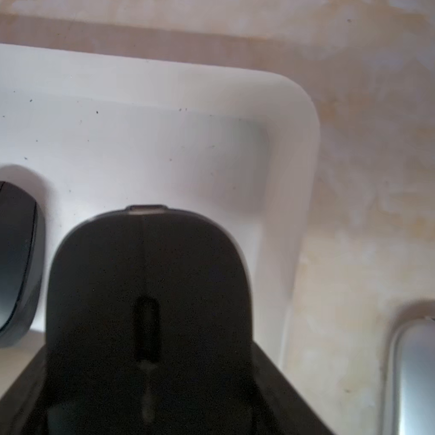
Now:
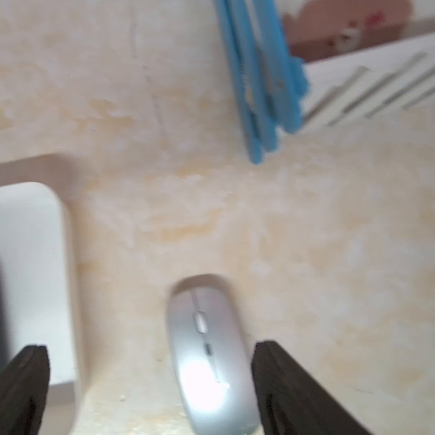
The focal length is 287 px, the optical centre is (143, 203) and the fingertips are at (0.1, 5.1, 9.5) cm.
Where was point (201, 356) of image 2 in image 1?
out of view
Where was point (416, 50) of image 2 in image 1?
out of view
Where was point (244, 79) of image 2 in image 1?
out of view
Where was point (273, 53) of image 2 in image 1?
out of view
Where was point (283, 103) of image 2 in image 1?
out of view
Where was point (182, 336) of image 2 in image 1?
[429, 389]
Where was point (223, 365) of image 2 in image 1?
out of view
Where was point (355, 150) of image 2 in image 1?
out of view
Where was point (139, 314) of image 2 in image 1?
[338, 323]
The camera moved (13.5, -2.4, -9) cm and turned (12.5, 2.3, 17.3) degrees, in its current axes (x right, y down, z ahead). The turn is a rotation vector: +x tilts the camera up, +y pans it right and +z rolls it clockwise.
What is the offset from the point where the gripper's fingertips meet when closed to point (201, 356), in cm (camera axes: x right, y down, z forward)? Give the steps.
Match in image 1: out of view, so can't triangulate
Depth: about 22.1 cm
Right of the camera: about 4.4 cm
Down from the camera: about 11.0 cm
Offset = (right, down, depth) - fingertips = (4.4, 11.0, 22.1) - (0.1, 5.1, 9.5) = (4.3, 5.9, 12.6) cm
Is that point where the fingertips would close? no
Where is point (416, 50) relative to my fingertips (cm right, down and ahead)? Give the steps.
Match in image 1: out of view, so can't triangulate
Depth: about 15.8 cm
Right of the camera: about 15.1 cm
Down from the camera: about -7.9 cm
Offset = (right, down, depth) - fingertips = (15.1, -7.9, 15.8) - (0.1, 5.1, 9.5) = (15.0, -13.0, 6.3) cm
Is that point where the fingertips would close? no
